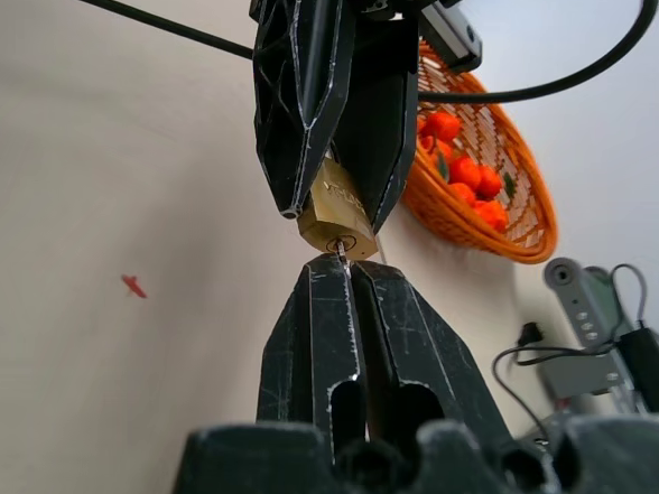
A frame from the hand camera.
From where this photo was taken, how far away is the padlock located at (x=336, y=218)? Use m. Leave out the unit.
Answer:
0.113
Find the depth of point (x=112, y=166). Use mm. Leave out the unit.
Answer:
250
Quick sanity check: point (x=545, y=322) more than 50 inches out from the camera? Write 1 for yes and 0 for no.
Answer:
0
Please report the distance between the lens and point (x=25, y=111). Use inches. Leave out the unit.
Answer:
9.0
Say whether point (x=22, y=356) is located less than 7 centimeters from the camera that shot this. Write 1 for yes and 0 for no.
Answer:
0
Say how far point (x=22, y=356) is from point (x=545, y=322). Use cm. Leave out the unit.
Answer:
54.7
